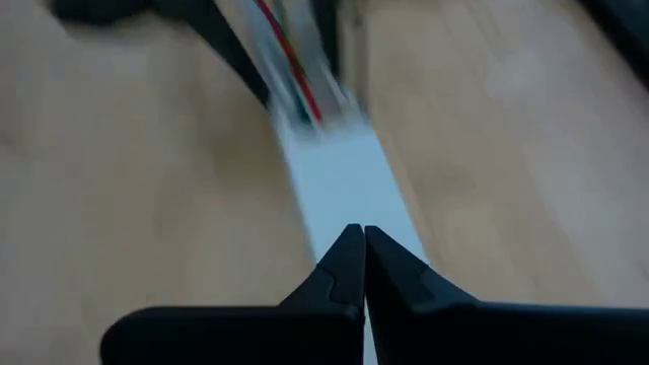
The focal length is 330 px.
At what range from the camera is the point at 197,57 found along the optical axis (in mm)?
273

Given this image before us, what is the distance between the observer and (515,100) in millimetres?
268

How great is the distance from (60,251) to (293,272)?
147 millimetres

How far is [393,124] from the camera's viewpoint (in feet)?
0.838

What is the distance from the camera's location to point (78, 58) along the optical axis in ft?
0.883

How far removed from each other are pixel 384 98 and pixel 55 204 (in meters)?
0.247

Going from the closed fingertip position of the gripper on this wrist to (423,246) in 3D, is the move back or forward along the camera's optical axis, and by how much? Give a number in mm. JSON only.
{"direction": "forward", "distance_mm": 108}

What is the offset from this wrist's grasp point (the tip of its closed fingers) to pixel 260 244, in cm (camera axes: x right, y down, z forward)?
(-5.4, 2.1, 10.6)

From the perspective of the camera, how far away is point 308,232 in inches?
8.48

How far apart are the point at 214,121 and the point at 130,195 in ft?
0.255

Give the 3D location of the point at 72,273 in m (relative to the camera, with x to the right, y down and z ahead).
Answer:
(-0.155, 0.055, 0.199)

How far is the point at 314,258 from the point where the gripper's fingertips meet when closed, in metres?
0.105

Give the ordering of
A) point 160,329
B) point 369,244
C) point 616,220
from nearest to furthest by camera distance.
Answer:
point 160,329 < point 369,244 < point 616,220

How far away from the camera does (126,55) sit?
27.2cm

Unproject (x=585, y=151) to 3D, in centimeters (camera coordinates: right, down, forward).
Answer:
(19.9, -2.5, 24.9)

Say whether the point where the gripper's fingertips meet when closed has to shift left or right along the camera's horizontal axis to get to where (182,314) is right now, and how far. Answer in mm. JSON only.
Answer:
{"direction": "left", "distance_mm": 26}

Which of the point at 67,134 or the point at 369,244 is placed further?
the point at 67,134

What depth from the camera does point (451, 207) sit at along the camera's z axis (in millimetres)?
230

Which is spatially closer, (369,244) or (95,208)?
(369,244)

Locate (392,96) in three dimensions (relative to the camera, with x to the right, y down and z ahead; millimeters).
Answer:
(54, -71, 267)

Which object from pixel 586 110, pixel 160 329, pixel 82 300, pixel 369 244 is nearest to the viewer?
pixel 160 329

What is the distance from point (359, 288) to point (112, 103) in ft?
0.871

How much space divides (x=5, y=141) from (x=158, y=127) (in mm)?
107

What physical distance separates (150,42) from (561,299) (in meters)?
0.364

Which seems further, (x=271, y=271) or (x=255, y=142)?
(x=255, y=142)

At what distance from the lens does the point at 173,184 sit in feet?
0.739

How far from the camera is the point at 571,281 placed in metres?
0.210
